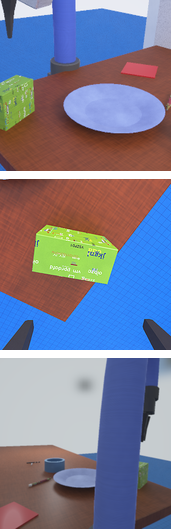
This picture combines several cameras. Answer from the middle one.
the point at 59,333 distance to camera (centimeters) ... 130.1
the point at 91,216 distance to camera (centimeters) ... 21.8
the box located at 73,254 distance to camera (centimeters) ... 15.8
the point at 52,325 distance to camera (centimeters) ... 126.4
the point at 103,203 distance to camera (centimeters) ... 21.3
